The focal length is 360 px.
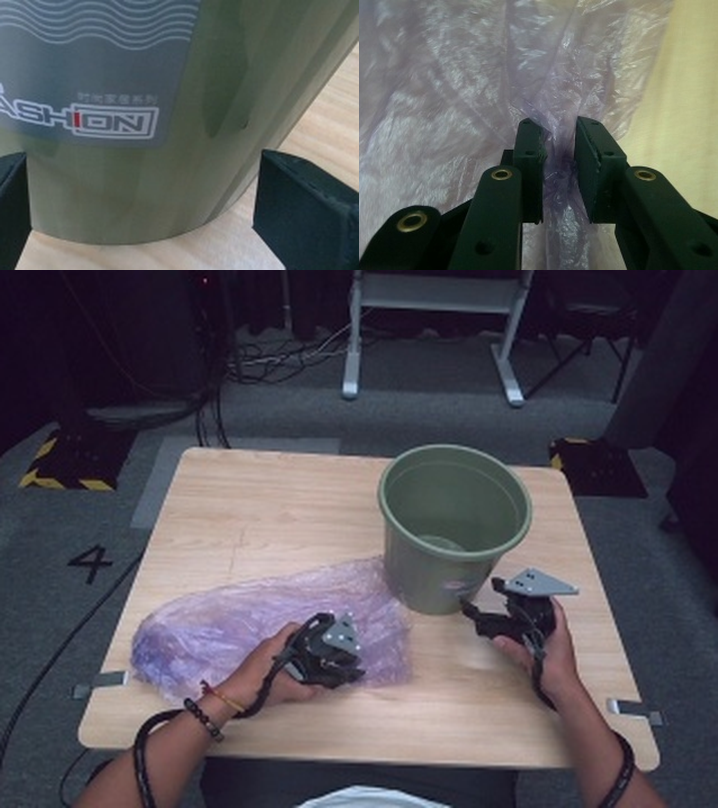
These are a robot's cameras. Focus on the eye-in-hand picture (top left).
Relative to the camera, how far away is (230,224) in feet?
0.519

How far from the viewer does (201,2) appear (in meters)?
0.068

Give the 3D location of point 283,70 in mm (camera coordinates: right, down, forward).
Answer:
(25, -16, 94)

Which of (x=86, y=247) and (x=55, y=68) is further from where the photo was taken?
(x=86, y=247)

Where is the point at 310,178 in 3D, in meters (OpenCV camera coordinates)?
(0.028, 0.010, 0.087)

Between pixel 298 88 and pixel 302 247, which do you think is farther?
pixel 298 88

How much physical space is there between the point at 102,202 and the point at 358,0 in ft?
0.286

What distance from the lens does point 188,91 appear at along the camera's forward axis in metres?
0.088

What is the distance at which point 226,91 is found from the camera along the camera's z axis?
0.091 meters

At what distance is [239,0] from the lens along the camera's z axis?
0.073 metres

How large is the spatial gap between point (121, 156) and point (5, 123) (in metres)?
0.034

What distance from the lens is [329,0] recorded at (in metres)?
0.082

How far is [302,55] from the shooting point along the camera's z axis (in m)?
0.093

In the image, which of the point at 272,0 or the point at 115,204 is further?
the point at 115,204

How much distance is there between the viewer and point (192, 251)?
146 millimetres

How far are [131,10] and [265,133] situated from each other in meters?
0.053

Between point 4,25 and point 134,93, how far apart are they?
0.106 feet

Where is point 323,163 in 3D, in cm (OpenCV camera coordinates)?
(6.9, 1.4, 19.3)

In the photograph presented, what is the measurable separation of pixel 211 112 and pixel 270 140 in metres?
0.019

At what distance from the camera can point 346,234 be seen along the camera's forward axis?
7.3 centimetres

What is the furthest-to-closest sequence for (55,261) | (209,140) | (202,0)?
(55,261) → (209,140) → (202,0)

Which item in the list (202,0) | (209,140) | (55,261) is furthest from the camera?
(55,261)

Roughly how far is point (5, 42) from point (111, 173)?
0.157 ft
